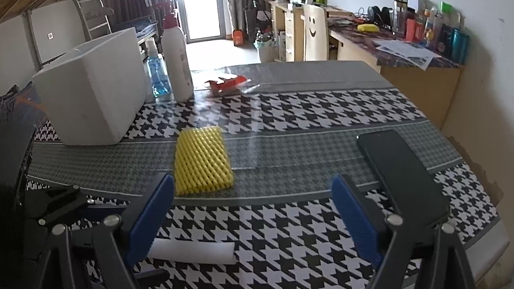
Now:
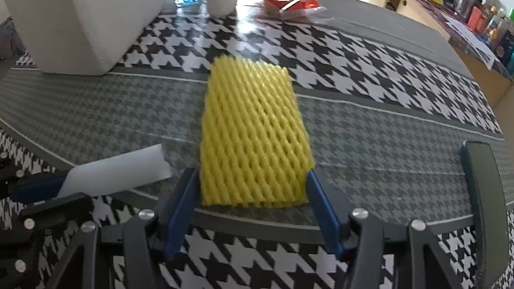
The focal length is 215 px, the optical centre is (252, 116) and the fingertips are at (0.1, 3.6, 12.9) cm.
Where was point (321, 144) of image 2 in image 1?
[240, 160]
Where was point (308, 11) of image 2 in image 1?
[239, 85]
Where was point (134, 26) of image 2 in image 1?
[130, 113]
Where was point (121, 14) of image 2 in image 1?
[122, 106]
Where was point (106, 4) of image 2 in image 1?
[112, 100]
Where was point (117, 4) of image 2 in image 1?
[118, 99]
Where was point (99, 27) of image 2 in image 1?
[111, 115]
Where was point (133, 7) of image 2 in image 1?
[129, 100]
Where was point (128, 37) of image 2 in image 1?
[128, 120]
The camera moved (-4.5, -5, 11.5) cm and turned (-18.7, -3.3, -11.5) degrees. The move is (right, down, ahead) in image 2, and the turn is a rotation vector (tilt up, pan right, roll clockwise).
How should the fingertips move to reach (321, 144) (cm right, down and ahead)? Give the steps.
Match in image 1: (240, 160)
Lens distortion: small
With the camera's turn undone = (240, 160) rotated by (18.7, 3.3, 11.5) degrees = (251, 88)
Shift in x = 251 - 321 = -70 px
Pixels from centre = 251 - 252 = -1 px
Depth = (focal length × move right - pixels from centre × move ahead) / shift = (215 × (-4.5) - (-1) × 11.5) / (-70) = (-967.5 - (-11.5)) / (-70) = -956 / (-70) = 13.7 cm
Right of the camera ≈ 4.6 cm
Down from the camera ≈ 1.8 cm
Offset = (right, down, depth) - fingertips = (4.6, 1.8, 13.7) - (0.1, 3.6, 12.9) = (4.5, -1.8, 0.8) cm
Between the fingers? maybe
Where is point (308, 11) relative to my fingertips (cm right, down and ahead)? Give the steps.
Match in image 1: (239, 85)
Lens distortion: too large to triangulate
Estimated depth ≈ 22.9 cm
Right of the camera ≈ 6.8 cm
Down from the camera ≈ -12.7 cm
Offset = (right, down, depth) - fingertips = (6.8, -12.7, 22.9) - (0.1, 3.6, 12.9) = (6.7, -16.3, 10.0) cm
Between the fingers? no
